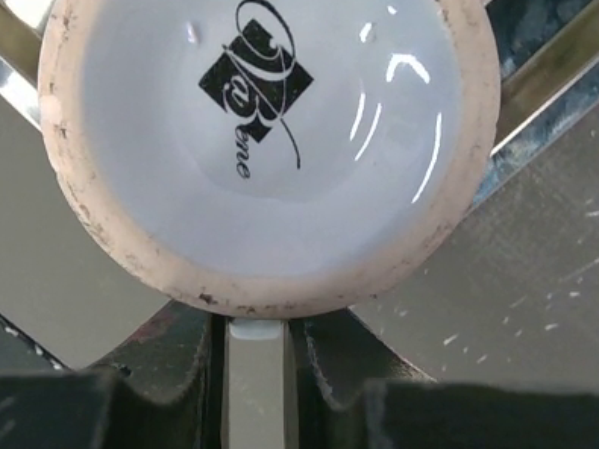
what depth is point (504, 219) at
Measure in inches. 7.5 in
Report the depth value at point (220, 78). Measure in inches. 3.3 in
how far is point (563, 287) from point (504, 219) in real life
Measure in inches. 1.2 in
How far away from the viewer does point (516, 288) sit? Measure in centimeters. 19.9 cm
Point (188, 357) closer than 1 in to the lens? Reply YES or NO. NO
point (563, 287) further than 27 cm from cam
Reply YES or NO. NO
